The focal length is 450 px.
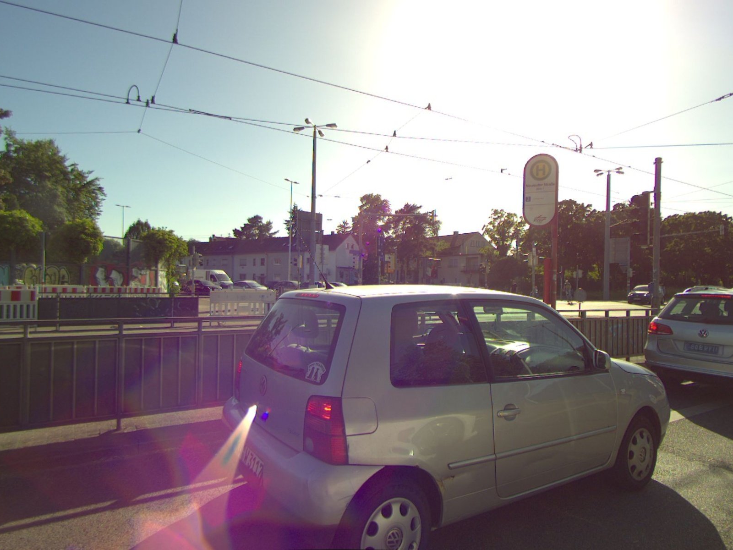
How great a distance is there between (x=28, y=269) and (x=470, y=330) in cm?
2330

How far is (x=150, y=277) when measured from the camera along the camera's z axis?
26742mm

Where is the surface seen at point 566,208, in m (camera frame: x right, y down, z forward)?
(28.76, -9.15, 66.69)

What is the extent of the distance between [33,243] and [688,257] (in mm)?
85044

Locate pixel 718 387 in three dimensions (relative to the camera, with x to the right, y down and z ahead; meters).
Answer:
(5.05, 1.57, 6.74)

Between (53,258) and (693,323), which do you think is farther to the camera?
(53,258)

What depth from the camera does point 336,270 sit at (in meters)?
75.5

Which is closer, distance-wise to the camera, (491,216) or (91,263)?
(91,263)

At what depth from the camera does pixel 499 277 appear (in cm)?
7370

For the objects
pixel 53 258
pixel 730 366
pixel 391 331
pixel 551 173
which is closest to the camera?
pixel 391 331

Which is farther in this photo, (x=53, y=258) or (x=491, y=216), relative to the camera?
(x=491, y=216)

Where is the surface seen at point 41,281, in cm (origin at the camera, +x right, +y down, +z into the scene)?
(-1305, 26, 1742)

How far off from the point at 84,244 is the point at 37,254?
1.92 m

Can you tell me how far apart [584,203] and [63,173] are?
74814 millimetres

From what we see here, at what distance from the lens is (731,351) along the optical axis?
5938 mm

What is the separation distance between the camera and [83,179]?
145 feet

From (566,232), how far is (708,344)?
64184 mm

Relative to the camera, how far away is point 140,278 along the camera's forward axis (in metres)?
25.7

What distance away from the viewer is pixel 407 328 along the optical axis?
351 centimetres

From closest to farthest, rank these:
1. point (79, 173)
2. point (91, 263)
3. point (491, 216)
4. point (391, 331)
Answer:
point (391, 331) → point (91, 263) → point (79, 173) → point (491, 216)

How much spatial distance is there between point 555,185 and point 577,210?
66279mm

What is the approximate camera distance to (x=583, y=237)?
202 feet

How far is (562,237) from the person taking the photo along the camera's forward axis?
216ft
